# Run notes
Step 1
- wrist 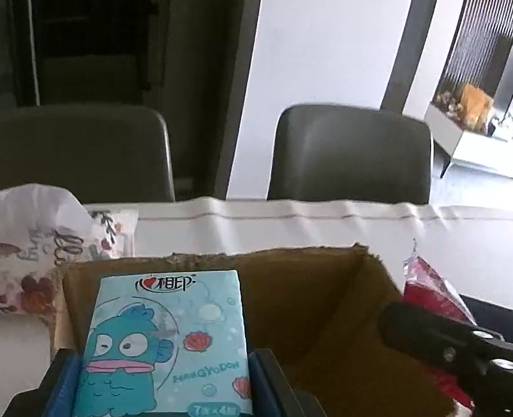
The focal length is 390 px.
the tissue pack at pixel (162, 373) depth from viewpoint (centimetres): 10.0
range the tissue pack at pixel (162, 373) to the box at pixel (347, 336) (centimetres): 25.8
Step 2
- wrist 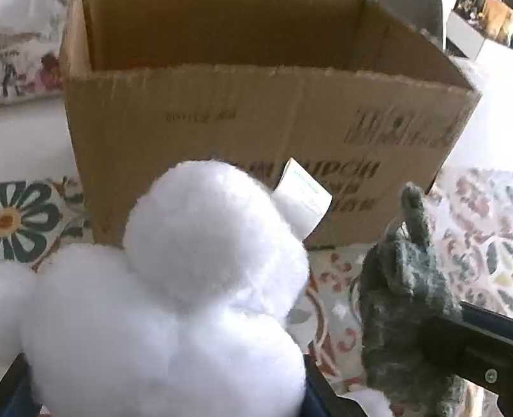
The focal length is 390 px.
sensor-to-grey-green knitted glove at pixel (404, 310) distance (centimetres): 13.8
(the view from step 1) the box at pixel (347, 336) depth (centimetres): 32.5
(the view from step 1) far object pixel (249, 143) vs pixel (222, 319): pixel (249, 143)
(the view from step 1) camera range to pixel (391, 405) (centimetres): 26.2
